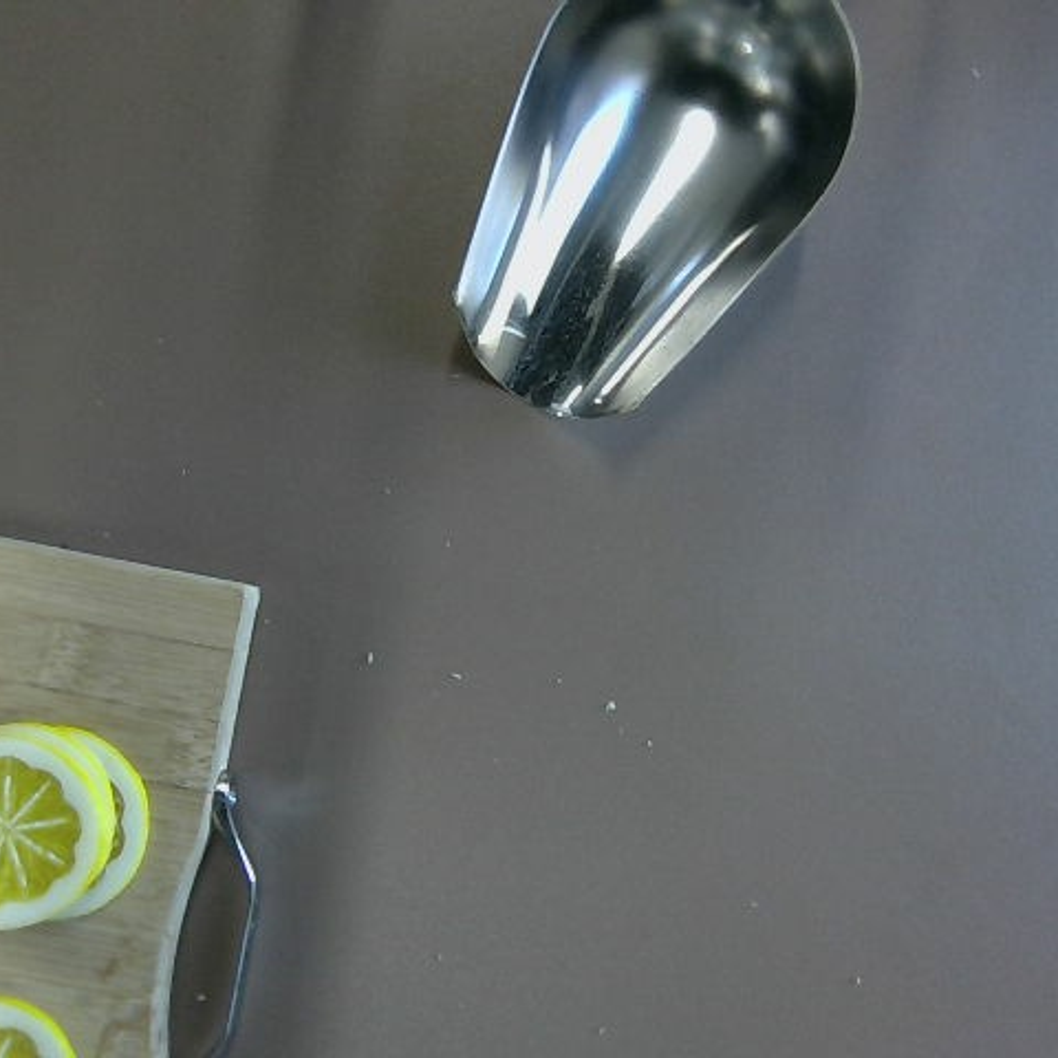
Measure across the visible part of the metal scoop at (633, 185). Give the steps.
Physical size ≈ 9.3 cm
Endpoints: (503, 139), (783, 239)
Size in pixels = √((783 − 503)² + (239 − 139)²) = 297 px
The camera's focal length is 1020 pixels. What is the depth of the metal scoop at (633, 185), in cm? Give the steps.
Distance = focal length × physical size ÷ size in pixels = 1020 × 9.3 ÷ 297 = 31.9 cm
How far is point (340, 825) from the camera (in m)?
0.334
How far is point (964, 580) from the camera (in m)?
0.340
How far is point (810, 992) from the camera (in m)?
0.336
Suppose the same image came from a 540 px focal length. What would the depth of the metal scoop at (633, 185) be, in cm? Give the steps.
Distance = focal length × physical size ÷ size in pixels = 540 × 9.3 ÷ 297 = 16.9 cm
